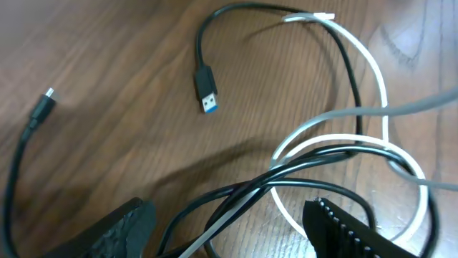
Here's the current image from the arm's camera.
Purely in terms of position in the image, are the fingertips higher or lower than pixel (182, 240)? Higher
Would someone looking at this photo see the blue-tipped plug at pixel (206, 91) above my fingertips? Yes
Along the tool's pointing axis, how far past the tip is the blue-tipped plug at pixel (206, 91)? 0.114 metres
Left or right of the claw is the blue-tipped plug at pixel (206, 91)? Left
